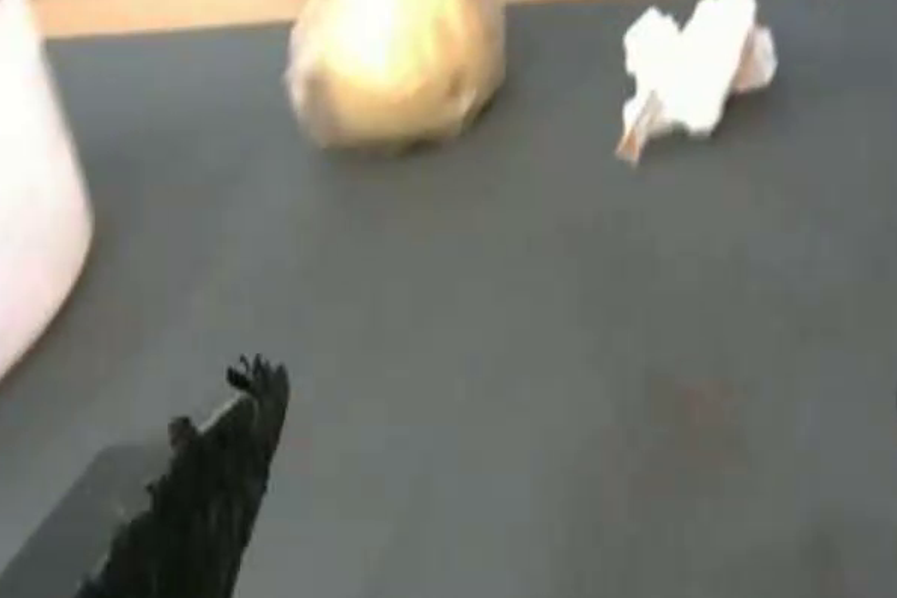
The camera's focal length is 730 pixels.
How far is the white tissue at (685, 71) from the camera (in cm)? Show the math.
Actual size ≈ 4.8 cm
Endpoints: (664, 12), (709, 134)
Size in the image = sqrt((709 - 664)^2 + (134 - 12)^2) = 130 px
Depth = focal length * actual size / size in the image = 730 * 4.8 / 130 = 27.0 cm
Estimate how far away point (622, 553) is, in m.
0.177
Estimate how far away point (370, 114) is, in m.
0.291
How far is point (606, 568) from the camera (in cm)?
17.6
